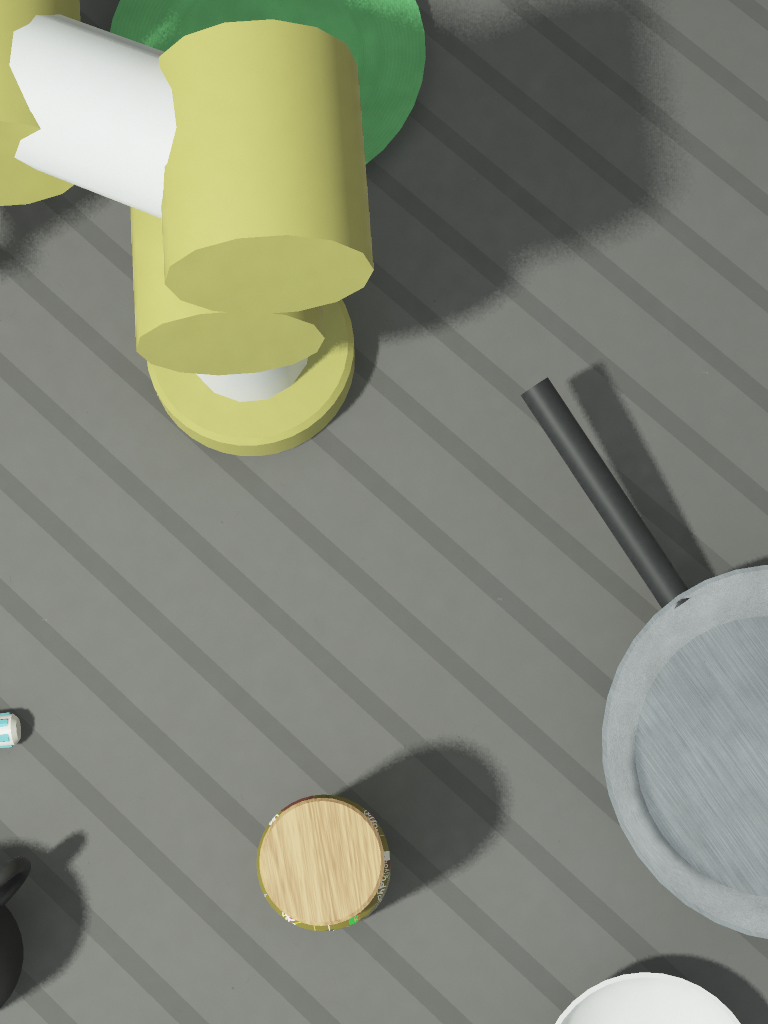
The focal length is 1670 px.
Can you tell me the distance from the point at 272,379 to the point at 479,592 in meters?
0.202

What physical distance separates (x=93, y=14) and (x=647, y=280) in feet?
1.496

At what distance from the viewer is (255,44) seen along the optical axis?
2.776 feet

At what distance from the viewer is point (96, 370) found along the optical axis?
117.7 centimetres

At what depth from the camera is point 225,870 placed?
3.594 ft

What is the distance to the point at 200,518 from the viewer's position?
1.151m

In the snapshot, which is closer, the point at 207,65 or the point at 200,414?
the point at 207,65

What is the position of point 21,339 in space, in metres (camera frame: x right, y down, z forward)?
(-0.257, -0.122, 1.183)

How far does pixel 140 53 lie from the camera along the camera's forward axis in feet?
2.897

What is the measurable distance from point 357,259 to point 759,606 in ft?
1.377

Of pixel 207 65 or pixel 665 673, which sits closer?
pixel 207 65

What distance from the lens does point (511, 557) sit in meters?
1.143

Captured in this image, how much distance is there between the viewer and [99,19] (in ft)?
4.074

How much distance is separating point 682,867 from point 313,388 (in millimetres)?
399

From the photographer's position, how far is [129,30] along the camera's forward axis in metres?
1.224

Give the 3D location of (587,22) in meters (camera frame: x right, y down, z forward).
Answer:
(0.151, -0.363, 1.238)

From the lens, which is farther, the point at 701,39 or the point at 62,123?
the point at 701,39
